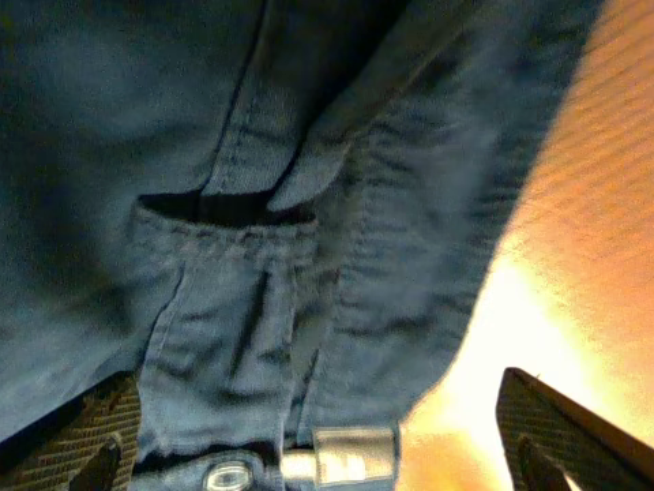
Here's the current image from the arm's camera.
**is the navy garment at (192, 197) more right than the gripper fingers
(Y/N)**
N

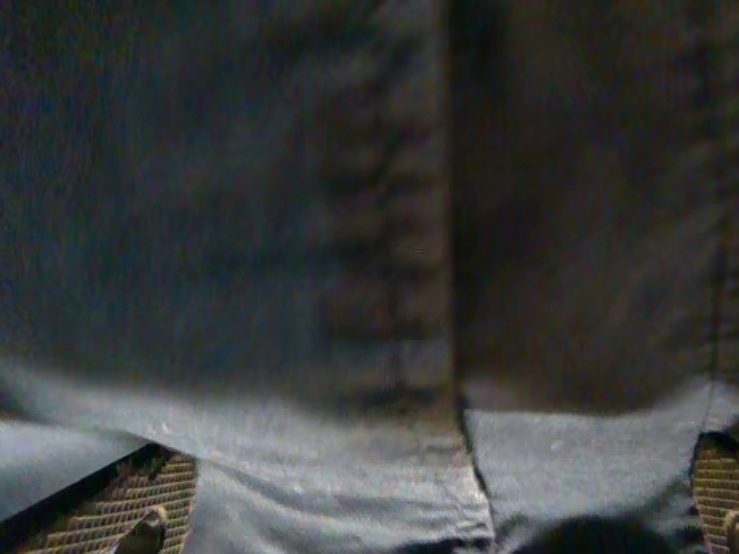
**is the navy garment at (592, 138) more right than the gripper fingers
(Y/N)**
Y

